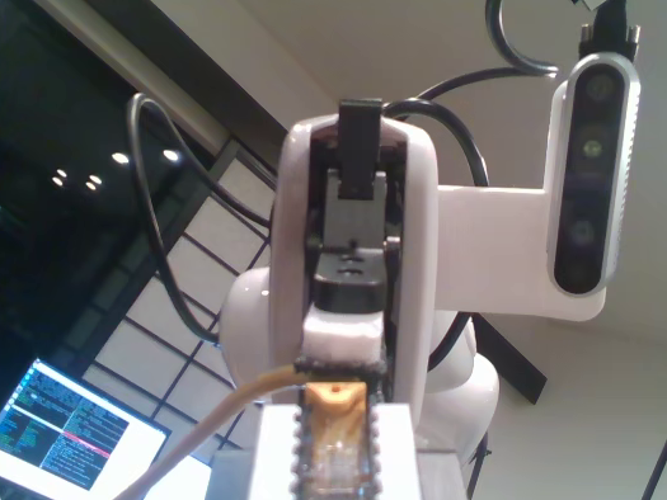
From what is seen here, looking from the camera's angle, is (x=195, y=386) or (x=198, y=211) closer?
(x=195, y=386)

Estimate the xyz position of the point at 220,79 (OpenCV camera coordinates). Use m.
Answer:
(-0.368, -0.556, 2.539)

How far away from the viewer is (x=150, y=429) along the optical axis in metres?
2.190

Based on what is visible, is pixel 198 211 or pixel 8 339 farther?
pixel 198 211

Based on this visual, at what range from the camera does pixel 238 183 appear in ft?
9.072

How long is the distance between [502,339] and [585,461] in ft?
1.810

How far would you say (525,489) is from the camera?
2.915 metres

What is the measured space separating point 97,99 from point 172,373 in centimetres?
96.0

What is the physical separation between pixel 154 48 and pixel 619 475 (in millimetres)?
2154

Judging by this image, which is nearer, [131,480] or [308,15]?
[131,480]

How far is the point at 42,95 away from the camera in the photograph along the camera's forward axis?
8.384 ft

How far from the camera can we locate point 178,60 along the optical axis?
8.388 feet

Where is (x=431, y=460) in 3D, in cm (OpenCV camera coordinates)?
(1.6, 3.4, 12.7)

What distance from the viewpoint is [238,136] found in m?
2.696

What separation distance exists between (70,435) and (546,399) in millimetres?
1871

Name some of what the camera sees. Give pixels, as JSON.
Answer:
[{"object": "clear plug", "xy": [334, 451]}]

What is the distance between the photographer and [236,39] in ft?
8.374

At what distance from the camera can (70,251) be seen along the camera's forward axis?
251.3 centimetres
